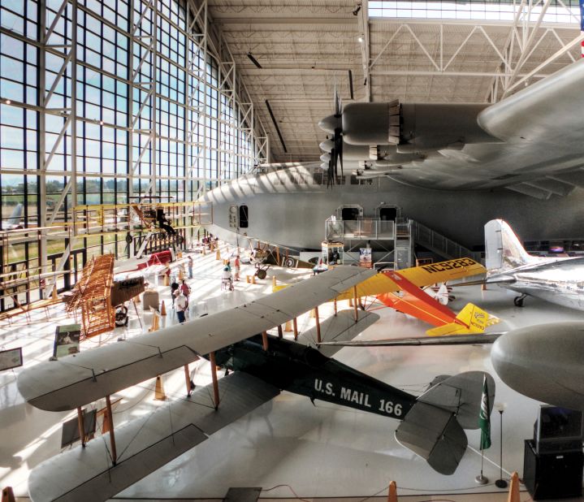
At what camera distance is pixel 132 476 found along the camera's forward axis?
17.6ft

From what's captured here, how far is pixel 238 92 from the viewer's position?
43.0 meters

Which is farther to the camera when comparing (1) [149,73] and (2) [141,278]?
(1) [149,73]

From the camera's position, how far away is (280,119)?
47094 mm

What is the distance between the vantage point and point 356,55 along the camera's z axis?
35.4 m

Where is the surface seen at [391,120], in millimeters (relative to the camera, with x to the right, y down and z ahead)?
(2090, -2727, 8953)

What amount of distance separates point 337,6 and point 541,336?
31.8 m

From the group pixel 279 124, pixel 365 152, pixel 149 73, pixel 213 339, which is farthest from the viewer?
pixel 279 124

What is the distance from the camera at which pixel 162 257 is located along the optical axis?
74.0ft

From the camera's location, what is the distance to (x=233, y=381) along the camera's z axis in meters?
7.93

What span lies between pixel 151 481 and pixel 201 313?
381 inches

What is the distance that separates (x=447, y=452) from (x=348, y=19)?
31.7 meters

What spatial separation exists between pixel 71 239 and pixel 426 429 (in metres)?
17.4

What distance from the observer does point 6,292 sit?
17.2m

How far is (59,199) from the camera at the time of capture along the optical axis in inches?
776

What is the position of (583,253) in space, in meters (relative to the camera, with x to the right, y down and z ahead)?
(14.27, 0.10, 20.94)

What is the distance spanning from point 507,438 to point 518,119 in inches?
218

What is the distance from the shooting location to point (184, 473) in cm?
689

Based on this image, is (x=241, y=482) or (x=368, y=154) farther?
(x=368, y=154)

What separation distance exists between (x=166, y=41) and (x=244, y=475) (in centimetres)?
3281

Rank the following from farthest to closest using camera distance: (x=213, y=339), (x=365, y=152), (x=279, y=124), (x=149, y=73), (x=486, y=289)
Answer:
(x=279, y=124)
(x=149, y=73)
(x=486, y=289)
(x=365, y=152)
(x=213, y=339)

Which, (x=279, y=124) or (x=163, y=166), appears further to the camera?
(x=279, y=124)

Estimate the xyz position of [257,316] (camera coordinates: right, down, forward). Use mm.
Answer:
(-613, 1147, 7508)
